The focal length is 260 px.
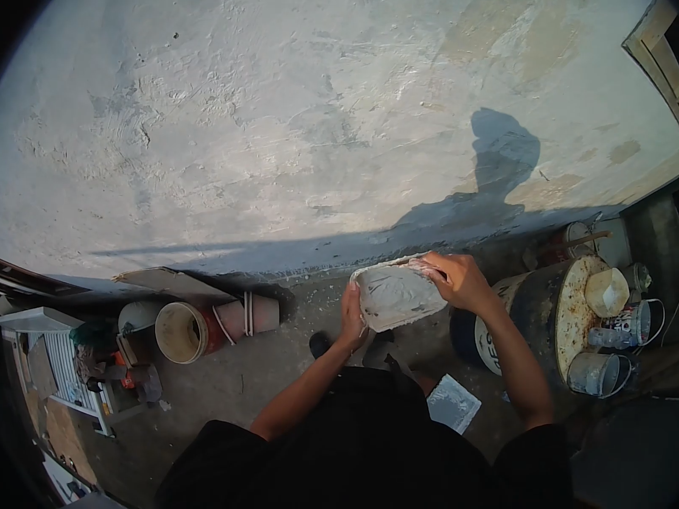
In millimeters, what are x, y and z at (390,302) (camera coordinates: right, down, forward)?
(97, 91, 481)

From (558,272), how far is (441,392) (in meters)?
0.698

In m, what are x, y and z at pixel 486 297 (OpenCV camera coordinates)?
(0.218, 0.065, 0.341)

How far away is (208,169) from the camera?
39.8cm

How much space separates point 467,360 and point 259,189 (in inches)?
62.08

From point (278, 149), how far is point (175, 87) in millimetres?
207

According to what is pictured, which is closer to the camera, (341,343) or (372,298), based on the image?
(341,343)

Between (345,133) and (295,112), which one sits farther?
(345,133)

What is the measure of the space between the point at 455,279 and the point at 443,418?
3.147 ft

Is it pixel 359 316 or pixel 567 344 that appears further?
pixel 567 344

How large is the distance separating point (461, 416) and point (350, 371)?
2.738 feet

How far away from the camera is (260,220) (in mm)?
659

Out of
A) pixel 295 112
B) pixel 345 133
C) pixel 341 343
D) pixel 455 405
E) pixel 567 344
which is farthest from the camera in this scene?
pixel 455 405

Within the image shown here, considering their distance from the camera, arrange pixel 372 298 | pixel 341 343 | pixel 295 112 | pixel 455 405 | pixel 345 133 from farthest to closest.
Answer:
pixel 455 405 → pixel 372 298 → pixel 341 343 → pixel 345 133 → pixel 295 112

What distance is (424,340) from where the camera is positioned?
1.471 m

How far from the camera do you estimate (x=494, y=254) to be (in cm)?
158.0

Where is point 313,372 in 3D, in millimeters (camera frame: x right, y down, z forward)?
(-47, 198, 406)

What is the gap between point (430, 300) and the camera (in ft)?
1.619

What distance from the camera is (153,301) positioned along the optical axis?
127.4cm

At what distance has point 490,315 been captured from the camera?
1.079ft

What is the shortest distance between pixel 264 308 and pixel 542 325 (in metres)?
1.275

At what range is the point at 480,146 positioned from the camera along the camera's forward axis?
1.485 feet

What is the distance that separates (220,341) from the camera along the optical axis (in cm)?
134.4
